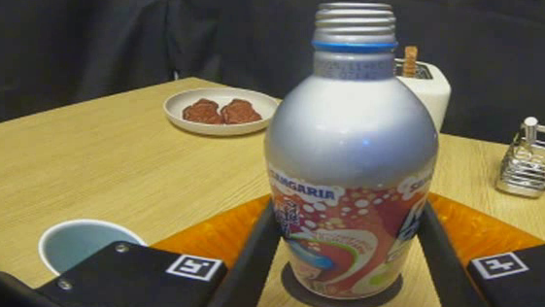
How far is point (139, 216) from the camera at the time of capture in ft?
0.993

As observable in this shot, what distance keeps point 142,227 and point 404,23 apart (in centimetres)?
64.2

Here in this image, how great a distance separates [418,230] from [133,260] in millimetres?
117

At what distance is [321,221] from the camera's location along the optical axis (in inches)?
4.42

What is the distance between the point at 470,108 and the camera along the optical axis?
58.3 cm

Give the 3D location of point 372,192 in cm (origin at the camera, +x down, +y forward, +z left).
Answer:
(1.6, 10.0, -3.2)

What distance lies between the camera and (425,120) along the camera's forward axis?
0.101m

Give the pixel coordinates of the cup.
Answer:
(84, 240)

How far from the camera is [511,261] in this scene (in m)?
0.071

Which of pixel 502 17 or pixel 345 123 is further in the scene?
pixel 502 17

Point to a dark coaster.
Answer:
(303, 293)

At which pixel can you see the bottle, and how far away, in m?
(352, 164), 0.095 m

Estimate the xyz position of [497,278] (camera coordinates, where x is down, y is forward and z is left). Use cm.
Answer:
(4.5, 6.7, -5.8)

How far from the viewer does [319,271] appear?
13.7 centimetres

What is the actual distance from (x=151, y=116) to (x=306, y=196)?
18.97 inches

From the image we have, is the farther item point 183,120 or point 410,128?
point 183,120

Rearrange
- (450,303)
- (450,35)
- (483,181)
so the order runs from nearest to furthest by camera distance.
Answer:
1. (450,303)
2. (483,181)
3. (450,35)

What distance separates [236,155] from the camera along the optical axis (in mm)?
425

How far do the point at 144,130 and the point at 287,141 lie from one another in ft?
1.391

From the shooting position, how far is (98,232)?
17.4 centimetres
